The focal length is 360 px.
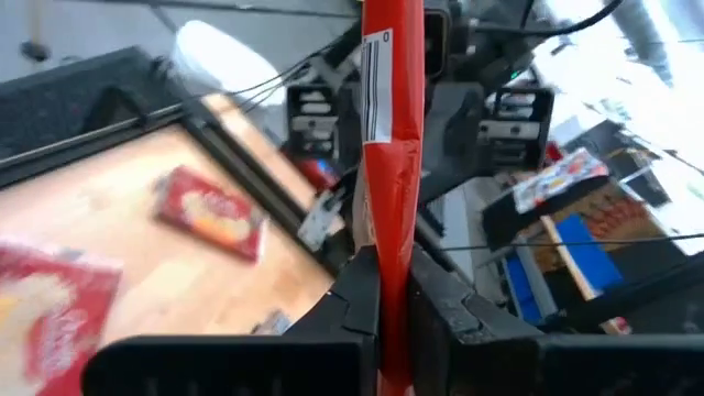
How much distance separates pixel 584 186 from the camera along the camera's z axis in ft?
12.341

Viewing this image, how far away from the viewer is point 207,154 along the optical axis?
2.003 feet

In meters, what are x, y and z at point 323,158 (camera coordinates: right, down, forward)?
(-0.024, -0.032, 0.272)

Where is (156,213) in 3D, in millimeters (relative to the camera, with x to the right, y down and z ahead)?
(-266, 17, 475)

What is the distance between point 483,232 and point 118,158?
4.444 m

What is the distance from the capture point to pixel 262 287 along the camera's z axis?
0.543 m

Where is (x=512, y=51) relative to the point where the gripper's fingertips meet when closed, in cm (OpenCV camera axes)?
(11.7, -14.0, 17.6)

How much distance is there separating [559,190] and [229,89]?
379.0cm

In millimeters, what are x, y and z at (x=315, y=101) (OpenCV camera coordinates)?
(-29, -72, 259)

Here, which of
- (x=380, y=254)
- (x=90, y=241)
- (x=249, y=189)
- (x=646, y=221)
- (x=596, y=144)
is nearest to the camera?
(x=380, y=254)

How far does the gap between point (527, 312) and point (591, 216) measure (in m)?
1.727

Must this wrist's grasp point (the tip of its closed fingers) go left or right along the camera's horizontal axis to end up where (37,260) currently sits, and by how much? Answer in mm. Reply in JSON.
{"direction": "left", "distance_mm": 314}

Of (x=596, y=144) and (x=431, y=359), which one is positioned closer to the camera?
(x=431, y=359)

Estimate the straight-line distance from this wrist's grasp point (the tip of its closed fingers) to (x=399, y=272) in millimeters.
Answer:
24

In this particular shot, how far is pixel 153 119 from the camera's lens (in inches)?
21.16

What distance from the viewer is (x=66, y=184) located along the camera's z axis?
40.6cm

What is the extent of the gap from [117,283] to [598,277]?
3.489 meters

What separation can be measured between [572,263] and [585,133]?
1.929 meters

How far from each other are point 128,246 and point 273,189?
0.944 ft

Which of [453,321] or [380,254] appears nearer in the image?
[453,321]

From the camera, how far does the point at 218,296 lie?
1.563 ft

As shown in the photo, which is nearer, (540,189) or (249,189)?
(249,189)

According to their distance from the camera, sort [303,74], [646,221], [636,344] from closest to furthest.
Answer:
[636,344] → [303,74] → [646,221]

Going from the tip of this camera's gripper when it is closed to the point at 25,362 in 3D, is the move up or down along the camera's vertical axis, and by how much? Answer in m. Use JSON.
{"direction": "down", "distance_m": 0.113}

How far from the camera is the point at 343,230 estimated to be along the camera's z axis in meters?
0.721

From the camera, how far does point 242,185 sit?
0.633 metres

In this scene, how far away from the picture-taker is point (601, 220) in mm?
3872
